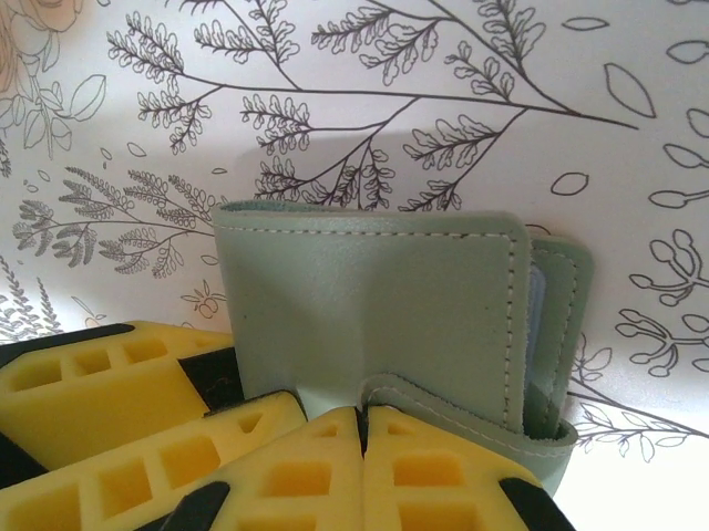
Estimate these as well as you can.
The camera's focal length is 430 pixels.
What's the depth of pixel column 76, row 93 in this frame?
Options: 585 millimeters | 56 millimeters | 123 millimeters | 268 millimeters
123 millimeters
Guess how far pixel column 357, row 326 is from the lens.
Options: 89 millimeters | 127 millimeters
89 millimeters
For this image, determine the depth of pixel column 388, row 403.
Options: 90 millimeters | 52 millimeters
90 millimeters
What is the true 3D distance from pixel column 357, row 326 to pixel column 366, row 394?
15 millimeters
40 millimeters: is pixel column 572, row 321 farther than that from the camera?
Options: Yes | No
Yes
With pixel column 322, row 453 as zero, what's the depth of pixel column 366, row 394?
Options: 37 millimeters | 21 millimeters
21 millimeters
